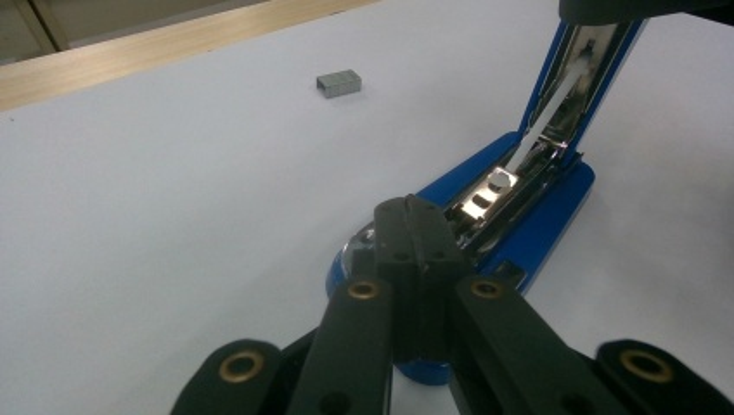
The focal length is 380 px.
Q: Point (473, 215) — depth?
[a] 66 mm
[b] 123 mm
A: [b]
Q: Point (11, 204) — depth?
[a] 216 mm
[b] 150 mm
A: [b]
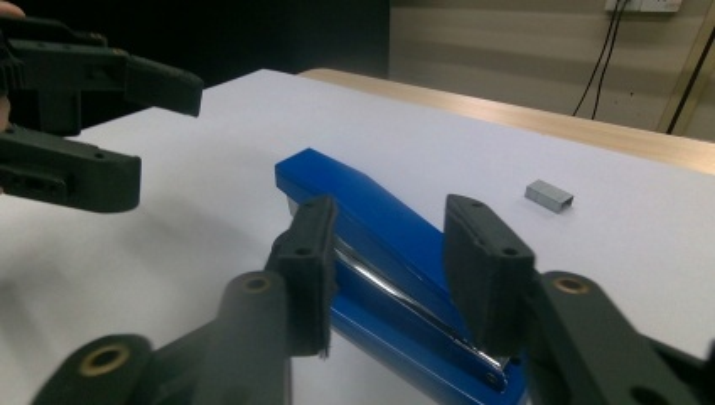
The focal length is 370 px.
Q: Point (452, 341) — depth?
[a] 47 mm
[b] 134 mm
[c] 80 mm
[d] 28 mm
A: [b]
Q: Point (39, 75) — depth?
[a] 99 mm
[b] 166 mm
[c] 278 mm
[d] 59 mm
A: [b]
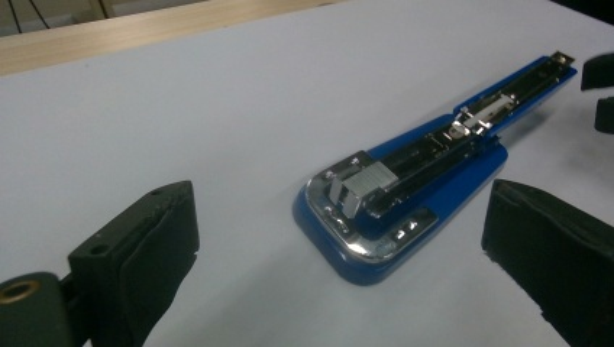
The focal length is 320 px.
Q: Point (170, 326) — depth?
[a] 211 mm
[b] 121 mm
A: [b]
Q: Point (529, 221) — depth?
[a] 75 mm
[b] 210 mm
[c] 45 mm
[d] 126 mm
A: [a]
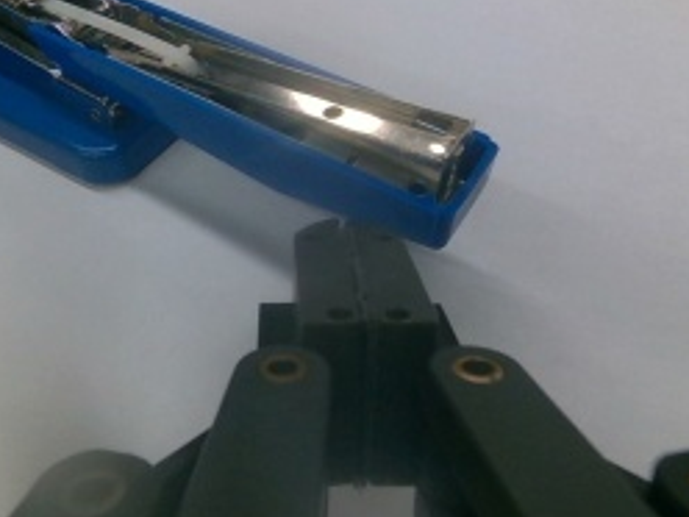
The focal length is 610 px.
Q: Point (126, 179) — depth?
[a] 85 mm
[b] 152 mm
A: [b]
Q: Point (654, 176) — depth?
[a] 168 mm
[b] 339 mm
A: [a]
